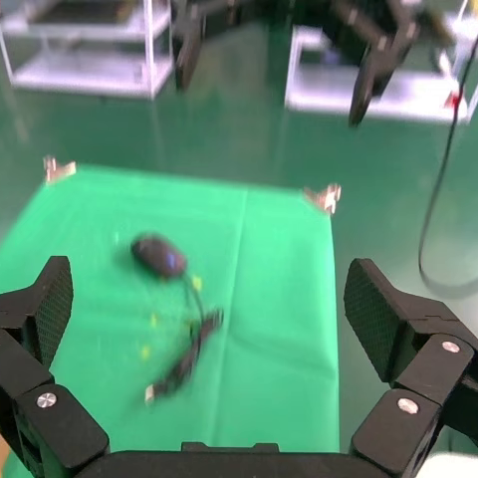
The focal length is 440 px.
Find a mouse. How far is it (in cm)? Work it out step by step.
Position in the image: (156, 253)
Edge pixels: (139, 236), (178, 275)
Size in the image = √((178 − 139)² + (275 − 236)²) = 55 px
True size ≈ 8.9 cm
Distance = focal length × true size ÷ size in the image = 440 × 8.9 ÷ 55 = 71.2 cm
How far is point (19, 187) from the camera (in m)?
1.997
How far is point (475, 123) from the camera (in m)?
2.215
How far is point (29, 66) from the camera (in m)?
2.869
